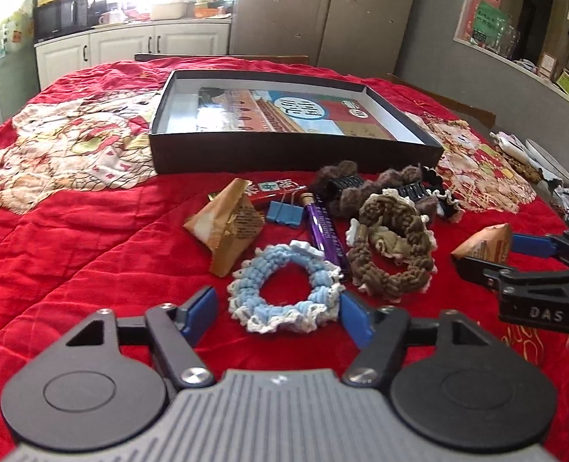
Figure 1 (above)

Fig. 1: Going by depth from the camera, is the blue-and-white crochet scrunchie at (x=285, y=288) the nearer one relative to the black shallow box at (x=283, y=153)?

Yes.

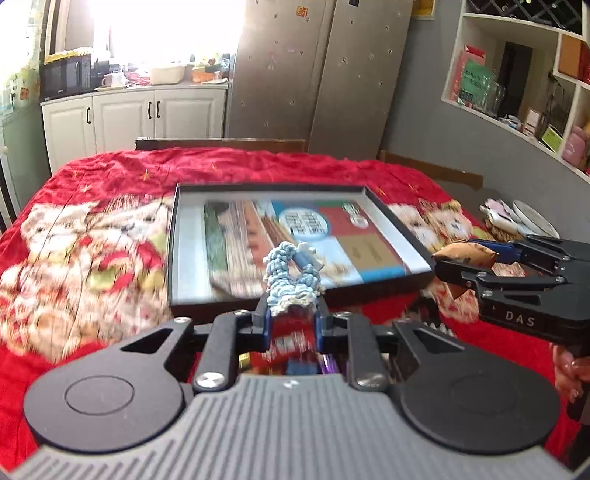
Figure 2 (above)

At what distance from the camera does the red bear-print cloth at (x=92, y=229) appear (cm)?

32.0

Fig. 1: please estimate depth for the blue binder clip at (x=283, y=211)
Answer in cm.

21.9

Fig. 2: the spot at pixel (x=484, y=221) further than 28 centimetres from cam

Yes.

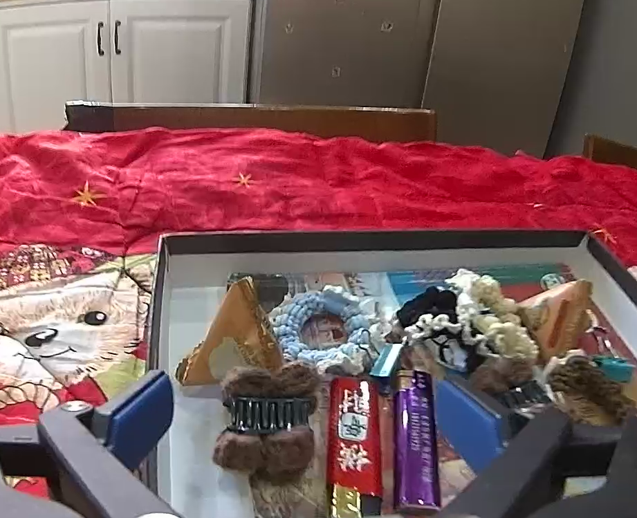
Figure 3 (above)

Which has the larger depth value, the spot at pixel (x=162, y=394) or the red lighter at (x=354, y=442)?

red lighter at (x=354, y=442)

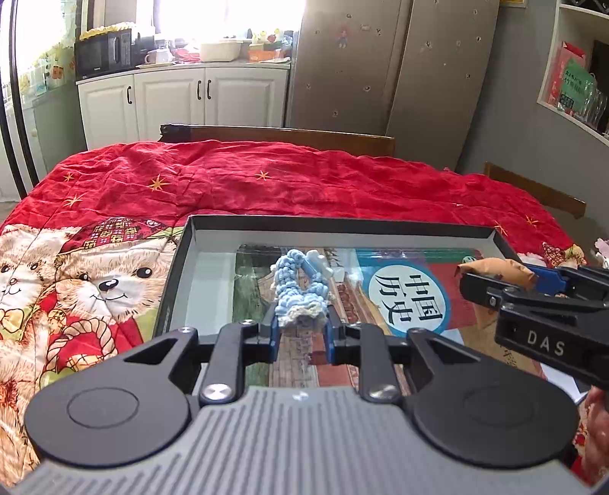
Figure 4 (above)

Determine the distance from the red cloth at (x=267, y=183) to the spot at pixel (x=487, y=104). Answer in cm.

139.3

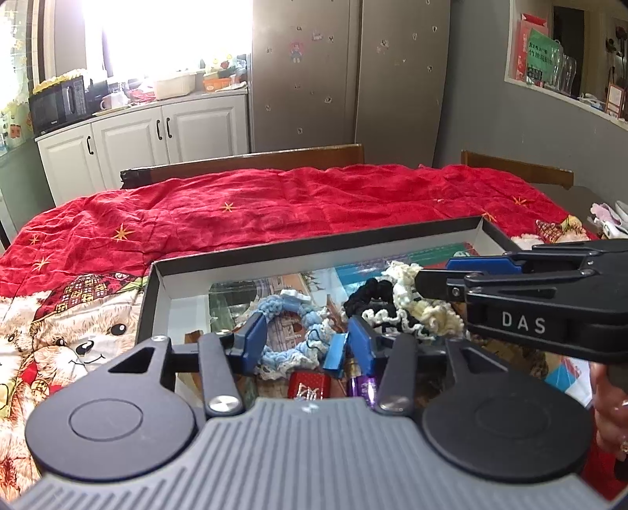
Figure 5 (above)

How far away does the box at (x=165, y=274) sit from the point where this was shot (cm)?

20.5

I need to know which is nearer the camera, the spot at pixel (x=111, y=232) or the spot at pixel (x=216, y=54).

spot at pixel (x=111, y=232)

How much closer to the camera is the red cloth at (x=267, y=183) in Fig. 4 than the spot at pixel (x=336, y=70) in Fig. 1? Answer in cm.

100.7

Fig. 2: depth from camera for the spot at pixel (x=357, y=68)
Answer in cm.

126.2

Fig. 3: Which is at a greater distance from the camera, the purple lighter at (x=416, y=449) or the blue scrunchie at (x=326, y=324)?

blue scrunchie

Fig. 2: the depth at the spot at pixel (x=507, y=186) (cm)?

84.0

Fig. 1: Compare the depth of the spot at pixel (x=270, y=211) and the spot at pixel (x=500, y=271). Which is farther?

spot at pixel (x=270, y=211)

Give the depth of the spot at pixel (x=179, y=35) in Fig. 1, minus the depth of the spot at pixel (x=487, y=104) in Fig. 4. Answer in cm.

23.8

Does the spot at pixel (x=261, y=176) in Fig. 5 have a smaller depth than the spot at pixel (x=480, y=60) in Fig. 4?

Yes.

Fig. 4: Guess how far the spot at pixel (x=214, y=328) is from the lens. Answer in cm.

18.3

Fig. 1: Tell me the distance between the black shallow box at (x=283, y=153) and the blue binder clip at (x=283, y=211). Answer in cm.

6.5

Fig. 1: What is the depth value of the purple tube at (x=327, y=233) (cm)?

20.5

